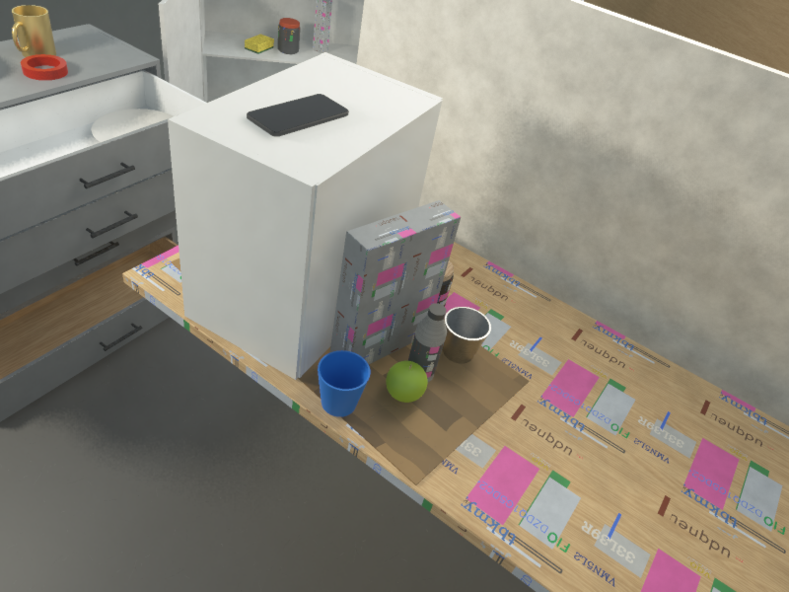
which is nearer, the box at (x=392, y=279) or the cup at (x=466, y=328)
Should be the box.
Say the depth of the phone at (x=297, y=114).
I'd say 37.7 inches.
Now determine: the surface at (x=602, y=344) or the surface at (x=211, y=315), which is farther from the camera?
The surface at (x=602, y=344) is further.
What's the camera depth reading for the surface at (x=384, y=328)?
I'd say 43.3 inches.
